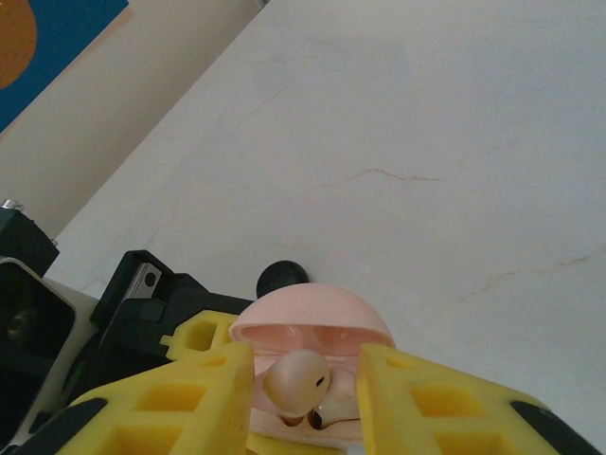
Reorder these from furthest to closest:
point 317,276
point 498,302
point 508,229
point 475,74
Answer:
point 475,74 → point 317,276 → point 508,229 → point 498,302

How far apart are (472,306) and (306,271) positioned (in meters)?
0.141

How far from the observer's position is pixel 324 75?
0.483 metres

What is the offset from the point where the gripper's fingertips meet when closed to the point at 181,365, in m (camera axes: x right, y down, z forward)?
(-0.026, -0.005, -0.017)

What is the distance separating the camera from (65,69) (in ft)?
1.824

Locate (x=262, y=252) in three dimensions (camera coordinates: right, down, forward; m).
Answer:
(-0.039, 0.025, 0.375)

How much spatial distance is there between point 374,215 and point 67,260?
1.449 ft

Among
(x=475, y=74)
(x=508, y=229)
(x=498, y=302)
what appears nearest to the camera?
(x=498, y=302)

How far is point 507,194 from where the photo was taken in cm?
29.7

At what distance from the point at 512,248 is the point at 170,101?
0.625 metres

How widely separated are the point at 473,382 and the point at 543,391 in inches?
8.10

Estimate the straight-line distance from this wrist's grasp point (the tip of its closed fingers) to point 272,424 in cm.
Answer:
2.6

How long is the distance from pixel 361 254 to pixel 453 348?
0.106 meters

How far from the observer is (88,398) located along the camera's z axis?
6.4cm

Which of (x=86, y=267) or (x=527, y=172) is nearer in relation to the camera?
(x=527, y=172)

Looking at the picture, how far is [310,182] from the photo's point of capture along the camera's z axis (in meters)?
0.396

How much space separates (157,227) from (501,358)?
397mm

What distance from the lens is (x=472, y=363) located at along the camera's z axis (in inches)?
9.77

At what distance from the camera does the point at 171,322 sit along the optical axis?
132 millimetres

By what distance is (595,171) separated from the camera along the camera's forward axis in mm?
277

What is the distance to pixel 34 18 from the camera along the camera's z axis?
511 millimetres

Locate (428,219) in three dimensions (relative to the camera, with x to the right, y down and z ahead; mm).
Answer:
(108, -7, 316)

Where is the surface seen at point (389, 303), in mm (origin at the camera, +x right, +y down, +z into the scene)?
(70, 60, 293)

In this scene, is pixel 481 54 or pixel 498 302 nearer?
pixel 498 302

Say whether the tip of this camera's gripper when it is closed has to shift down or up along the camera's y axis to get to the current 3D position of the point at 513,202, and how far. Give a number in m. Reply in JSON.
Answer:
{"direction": "up", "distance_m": 0.054}

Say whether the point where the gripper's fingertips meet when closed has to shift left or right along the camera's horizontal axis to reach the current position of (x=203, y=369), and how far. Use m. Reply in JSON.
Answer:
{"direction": "left", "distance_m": 0.021}

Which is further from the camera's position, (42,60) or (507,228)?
(42,60)
